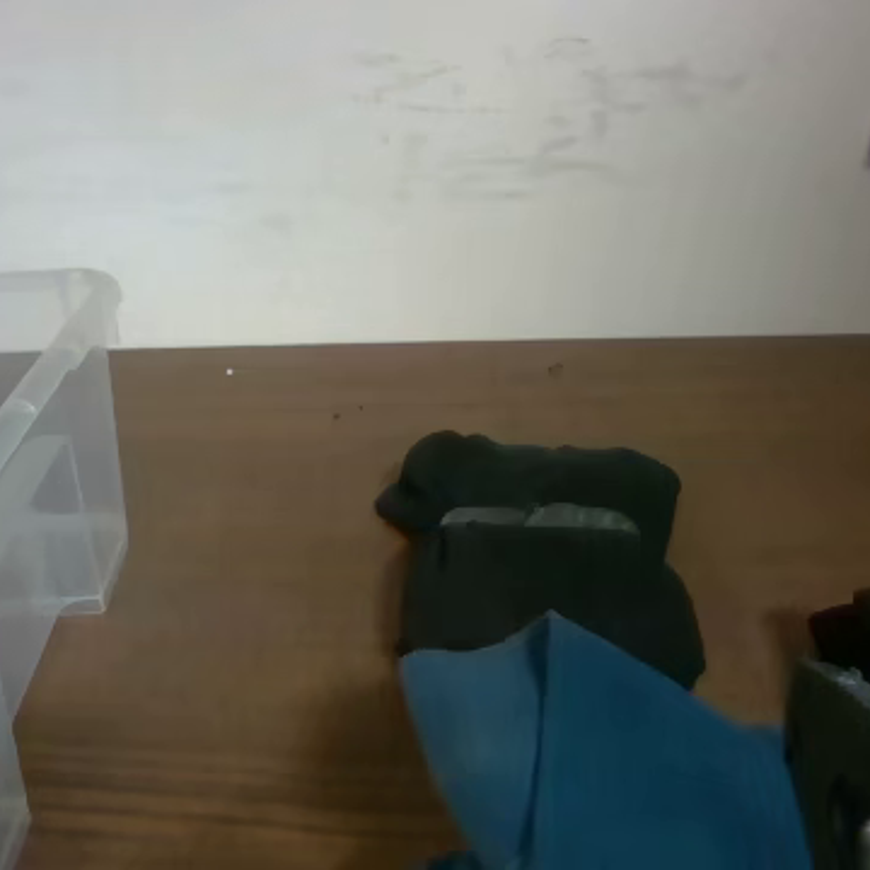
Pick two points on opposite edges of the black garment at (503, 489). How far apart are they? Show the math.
True span ≈ 13.5 cm
Edges: (400, 477), (671, 509)
Apparent span = √((671 − 400)² + (509 − 477)²) = 273 px
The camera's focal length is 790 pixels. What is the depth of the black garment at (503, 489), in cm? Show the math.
Distance = focal length × true span / apparent span = 790 × 13.5 / 273 = 39.1 cm
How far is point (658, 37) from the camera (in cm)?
50.5
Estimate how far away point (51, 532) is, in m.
0.341
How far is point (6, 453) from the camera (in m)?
0.261
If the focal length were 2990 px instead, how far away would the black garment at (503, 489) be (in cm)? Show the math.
Distance = focal length × true span / apparent span = 2990 × 13.5 / 273 = 147.9 cm
